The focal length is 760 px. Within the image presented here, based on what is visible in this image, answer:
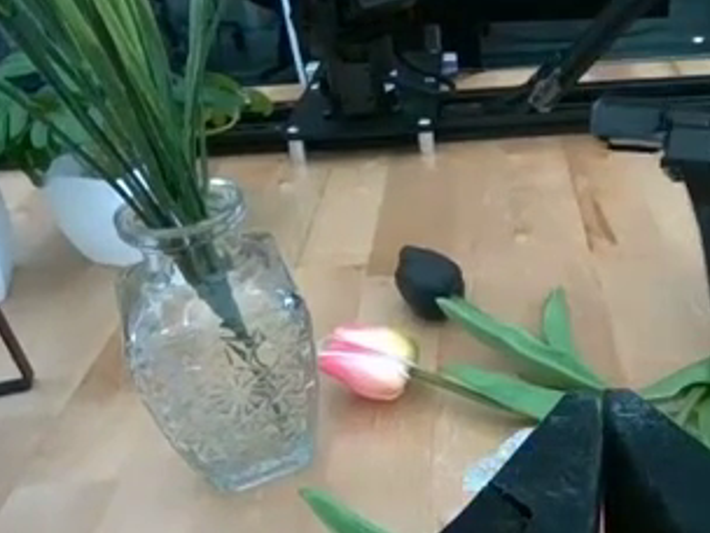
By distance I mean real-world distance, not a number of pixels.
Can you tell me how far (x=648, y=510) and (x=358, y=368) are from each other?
0.974 feet

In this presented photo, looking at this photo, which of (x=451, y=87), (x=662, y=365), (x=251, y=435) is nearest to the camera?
(x=251, y=435)

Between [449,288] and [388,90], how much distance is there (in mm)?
287

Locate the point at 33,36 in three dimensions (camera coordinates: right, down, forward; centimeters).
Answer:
(-9.2, -6.7, 24.7)

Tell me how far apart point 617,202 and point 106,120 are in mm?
366

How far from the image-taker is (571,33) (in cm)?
89.9

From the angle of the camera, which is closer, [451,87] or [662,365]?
[662,365]

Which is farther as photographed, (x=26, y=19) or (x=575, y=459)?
(x=26, y=19)

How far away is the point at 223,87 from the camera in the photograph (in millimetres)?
531

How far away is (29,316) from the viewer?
499 mm

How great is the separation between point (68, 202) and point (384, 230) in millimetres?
195

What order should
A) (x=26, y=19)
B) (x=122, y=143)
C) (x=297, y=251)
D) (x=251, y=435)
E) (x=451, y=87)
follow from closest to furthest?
(x=26, y=19), (x=122, y=143), (x=251, y=435), (x=297, y=251), (x=451, y=87)

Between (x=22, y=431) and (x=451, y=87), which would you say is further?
(x=451, y=87)

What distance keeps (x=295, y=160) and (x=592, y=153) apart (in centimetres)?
24.5

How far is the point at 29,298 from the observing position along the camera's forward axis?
20.40 inches

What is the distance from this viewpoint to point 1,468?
38.5cm

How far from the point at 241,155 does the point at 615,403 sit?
1.993 ft

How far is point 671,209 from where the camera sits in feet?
1.63

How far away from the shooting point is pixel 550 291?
43.6cm

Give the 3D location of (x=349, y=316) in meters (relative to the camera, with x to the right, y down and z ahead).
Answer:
(-0.002, 0.029, 0.446)

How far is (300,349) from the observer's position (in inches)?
11.86

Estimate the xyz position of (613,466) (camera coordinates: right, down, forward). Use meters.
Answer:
(0.029, 0.023, 0.082)

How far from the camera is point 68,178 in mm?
497
